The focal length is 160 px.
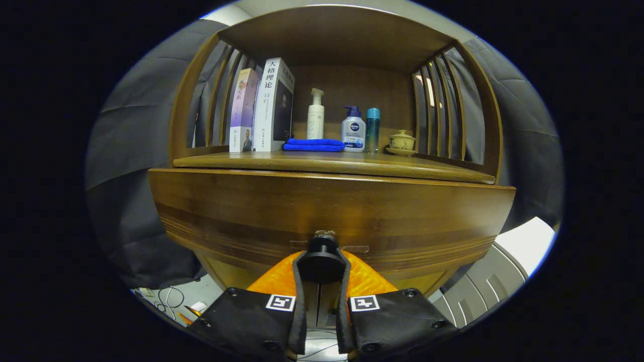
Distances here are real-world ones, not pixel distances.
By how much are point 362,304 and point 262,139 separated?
33.2 centimetres

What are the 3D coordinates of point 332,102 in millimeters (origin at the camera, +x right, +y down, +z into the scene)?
(20, -307, 452)

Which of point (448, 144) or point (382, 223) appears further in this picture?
point (448, 144)

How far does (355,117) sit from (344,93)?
16.4 centimetres

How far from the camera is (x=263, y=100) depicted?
0.898ft

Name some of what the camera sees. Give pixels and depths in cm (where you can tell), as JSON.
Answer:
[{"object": "round dark knob", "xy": [322, 254]}, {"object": "polished wooden countertop", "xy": [332, 163]}, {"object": "blue label", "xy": [353, 131], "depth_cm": 37.4}, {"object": "tall white pump bottle", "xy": [315, 116], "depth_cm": 37.5}, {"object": "saucer", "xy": [401, 152], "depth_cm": 39.1}, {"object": "folded blue cloth", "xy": [313, 145], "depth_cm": 34.6}]

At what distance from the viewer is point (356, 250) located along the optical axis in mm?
163

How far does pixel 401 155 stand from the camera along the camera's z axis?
0.40 meters

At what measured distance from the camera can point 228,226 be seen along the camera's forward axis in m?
0.17

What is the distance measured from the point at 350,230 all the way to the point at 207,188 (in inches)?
6.58

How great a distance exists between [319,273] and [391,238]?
0.290 feet

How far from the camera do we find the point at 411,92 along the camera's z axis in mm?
414

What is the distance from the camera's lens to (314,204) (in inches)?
5.89

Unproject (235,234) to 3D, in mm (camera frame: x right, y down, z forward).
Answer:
(-109, 64, 169)

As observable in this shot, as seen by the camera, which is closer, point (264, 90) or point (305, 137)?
point (264, 90)

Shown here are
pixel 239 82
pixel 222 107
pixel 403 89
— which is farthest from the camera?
pixel 403 89

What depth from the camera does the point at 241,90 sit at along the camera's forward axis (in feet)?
0.85

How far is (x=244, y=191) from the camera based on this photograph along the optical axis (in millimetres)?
150
